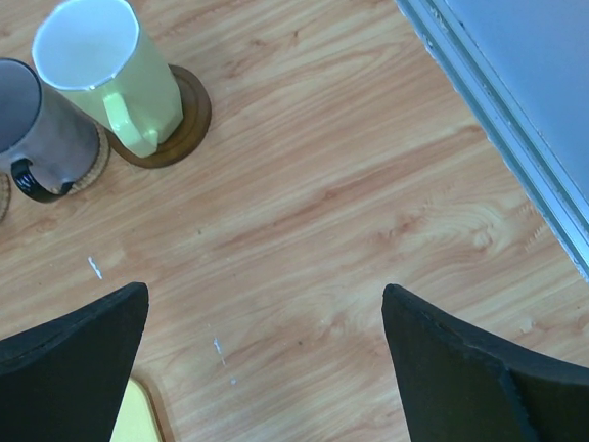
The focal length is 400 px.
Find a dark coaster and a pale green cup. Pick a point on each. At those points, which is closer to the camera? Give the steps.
Dark coaster: pixel (191, 132), depth ≈ 38.1 cm
Pale green cup: pixel (93, 51), depth ≈ 29.7 cm
Depths: 29.7 < 38.1
Answer: pale green cup
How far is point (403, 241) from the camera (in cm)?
33.7
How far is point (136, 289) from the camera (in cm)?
14.1
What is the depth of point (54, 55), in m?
0.292
